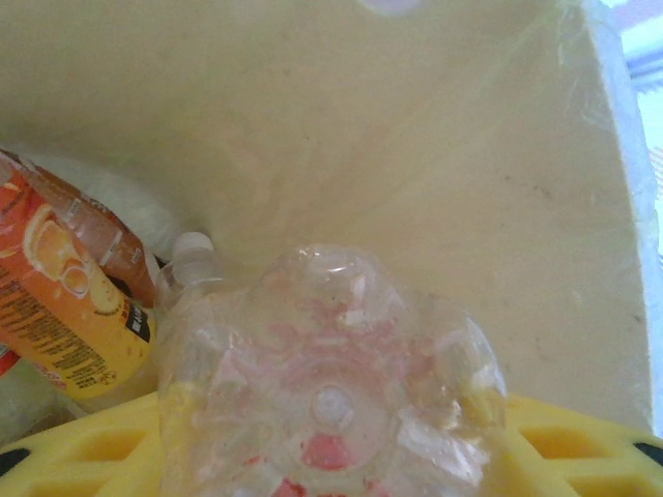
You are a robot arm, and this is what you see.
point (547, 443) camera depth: 0.070 m.
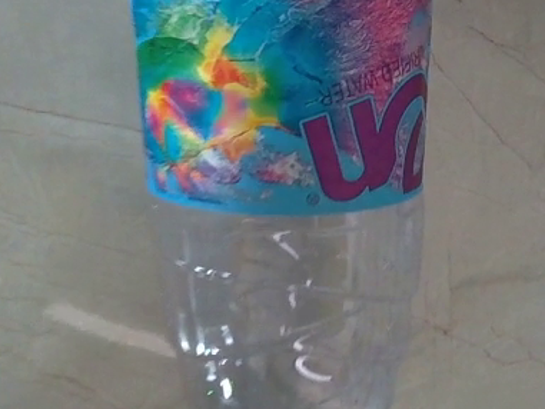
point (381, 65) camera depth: 0.111 m.
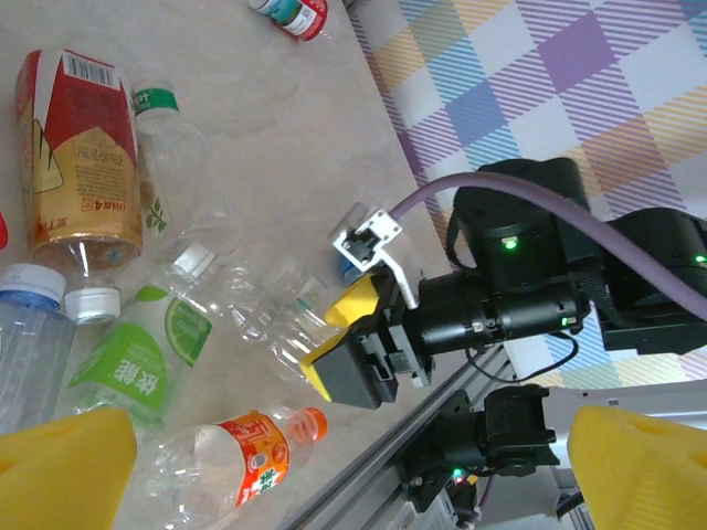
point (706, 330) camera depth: 0.235 m.
